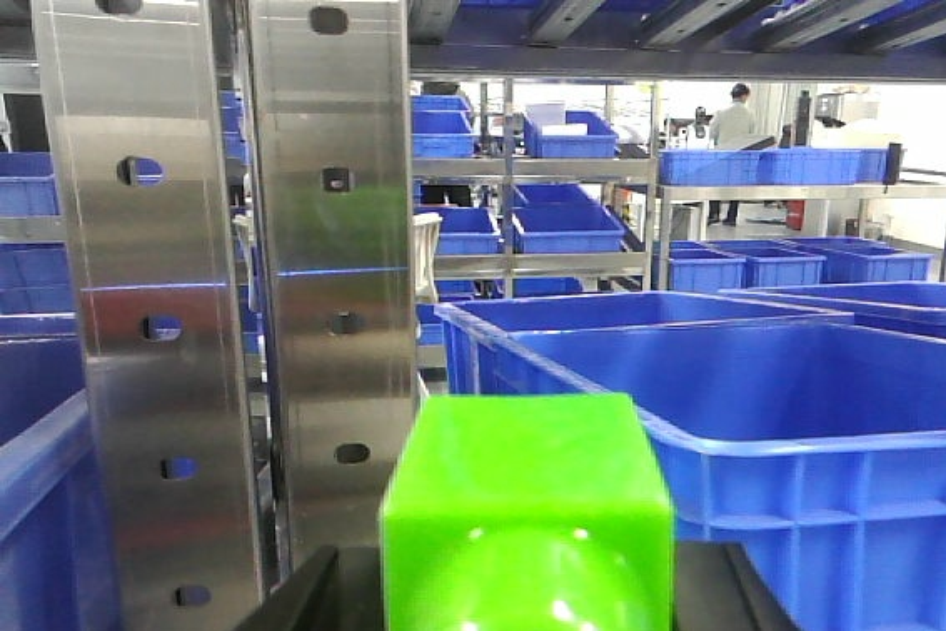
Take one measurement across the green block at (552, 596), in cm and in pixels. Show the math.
True size ≈ 3.1 cm
Opposite edges: (384, 596), (673, 596)
Apparent size = 673 - 384 = 289 px
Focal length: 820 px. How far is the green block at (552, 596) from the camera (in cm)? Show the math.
Distance from the camera = focal length × true size / apparent size = 820 × 3.1 / 289 = 8.8 cm
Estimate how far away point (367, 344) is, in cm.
27.1
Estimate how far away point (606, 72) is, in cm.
100.8
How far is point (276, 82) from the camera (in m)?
0.245
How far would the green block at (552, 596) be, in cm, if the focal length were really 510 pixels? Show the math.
Distance from the camera = focal length × true size / apparent size = 510 × 3.1 / 289 = 5.5 cm
